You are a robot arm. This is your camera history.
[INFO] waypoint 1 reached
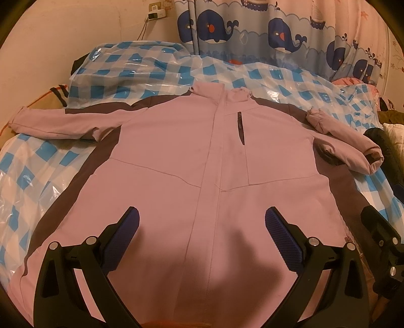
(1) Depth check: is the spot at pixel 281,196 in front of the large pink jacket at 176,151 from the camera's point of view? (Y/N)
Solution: Y.
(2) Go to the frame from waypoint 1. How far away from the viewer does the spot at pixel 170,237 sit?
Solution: 16.0 centimetres.
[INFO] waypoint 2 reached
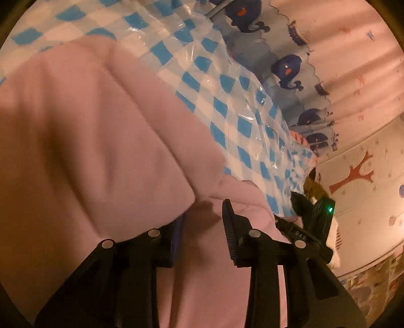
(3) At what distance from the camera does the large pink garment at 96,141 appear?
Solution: 9.7 centimetres.
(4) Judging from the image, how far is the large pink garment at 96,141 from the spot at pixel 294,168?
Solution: 112.1 centimetres.
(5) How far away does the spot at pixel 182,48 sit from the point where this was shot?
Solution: 33.3 centimetres.
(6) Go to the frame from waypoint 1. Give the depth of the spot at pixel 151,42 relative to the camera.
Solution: 52.8 centimetres.
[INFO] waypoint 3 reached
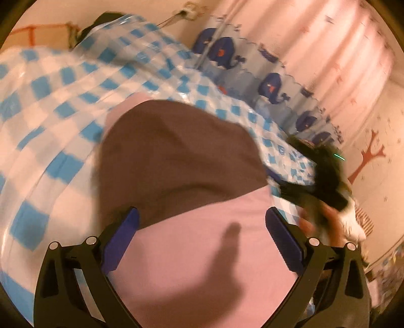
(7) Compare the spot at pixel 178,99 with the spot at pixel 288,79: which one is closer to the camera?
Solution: The spot at pixel 178,99.
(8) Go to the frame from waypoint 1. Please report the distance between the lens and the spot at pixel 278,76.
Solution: 53.7 centimetres.
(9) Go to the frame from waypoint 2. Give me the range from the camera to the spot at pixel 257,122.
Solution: 53.5 centimetres.
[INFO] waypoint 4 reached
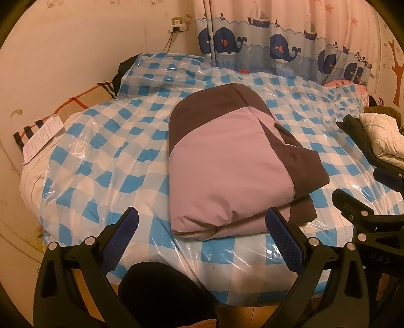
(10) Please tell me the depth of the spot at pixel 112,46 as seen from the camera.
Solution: 66.8 centimetres.
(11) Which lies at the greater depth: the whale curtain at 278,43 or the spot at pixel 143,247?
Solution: The whale curtain at 278,43.
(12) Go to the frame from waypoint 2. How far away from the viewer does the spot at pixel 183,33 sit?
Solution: 32.2 centimetres.
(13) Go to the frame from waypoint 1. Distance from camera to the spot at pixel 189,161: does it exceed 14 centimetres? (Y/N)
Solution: Y.
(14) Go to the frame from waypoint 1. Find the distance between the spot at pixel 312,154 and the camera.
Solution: 26.3 centimetres.
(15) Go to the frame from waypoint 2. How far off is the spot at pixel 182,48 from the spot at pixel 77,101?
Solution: 36.3 centimetres.
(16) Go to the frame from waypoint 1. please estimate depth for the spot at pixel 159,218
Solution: 17.9 centimetres.
